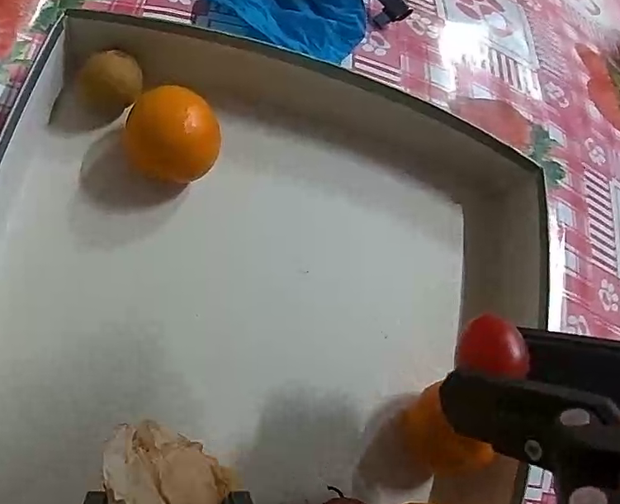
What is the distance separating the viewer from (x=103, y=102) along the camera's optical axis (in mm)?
176

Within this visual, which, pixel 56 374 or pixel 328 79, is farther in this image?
pixel 328 79

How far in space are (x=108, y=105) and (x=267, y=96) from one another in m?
0.064

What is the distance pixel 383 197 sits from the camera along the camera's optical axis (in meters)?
0.215

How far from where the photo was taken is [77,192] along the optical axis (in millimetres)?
176

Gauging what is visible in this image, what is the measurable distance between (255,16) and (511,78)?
0.157 meters

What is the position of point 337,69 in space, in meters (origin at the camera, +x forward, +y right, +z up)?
(0.191, 0.014, 0.071)

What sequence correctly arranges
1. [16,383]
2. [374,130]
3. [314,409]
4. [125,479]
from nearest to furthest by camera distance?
[125,479] → [16,383] → [314,409] → [374,130]

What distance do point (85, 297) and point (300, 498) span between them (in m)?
0.106

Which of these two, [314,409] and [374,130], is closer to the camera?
[314,409]

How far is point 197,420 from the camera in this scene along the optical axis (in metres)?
0.163

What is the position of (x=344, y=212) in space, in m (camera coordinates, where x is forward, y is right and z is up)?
(0.207, 0.014, 0.016)

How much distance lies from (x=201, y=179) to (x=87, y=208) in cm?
4.5

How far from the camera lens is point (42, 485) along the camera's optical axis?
0.456 ft

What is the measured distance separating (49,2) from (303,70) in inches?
4.80

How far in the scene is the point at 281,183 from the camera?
20.2cm

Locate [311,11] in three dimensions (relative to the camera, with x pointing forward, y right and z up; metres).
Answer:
(0.233, 0.008, 0.120)

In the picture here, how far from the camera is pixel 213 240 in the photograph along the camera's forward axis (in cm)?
18.6

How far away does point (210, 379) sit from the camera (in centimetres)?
16.9

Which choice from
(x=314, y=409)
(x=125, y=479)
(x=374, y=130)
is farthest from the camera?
(x=374, y=130)

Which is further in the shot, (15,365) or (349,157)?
(349,157)

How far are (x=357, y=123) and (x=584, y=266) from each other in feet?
0.477

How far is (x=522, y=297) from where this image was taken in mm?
201
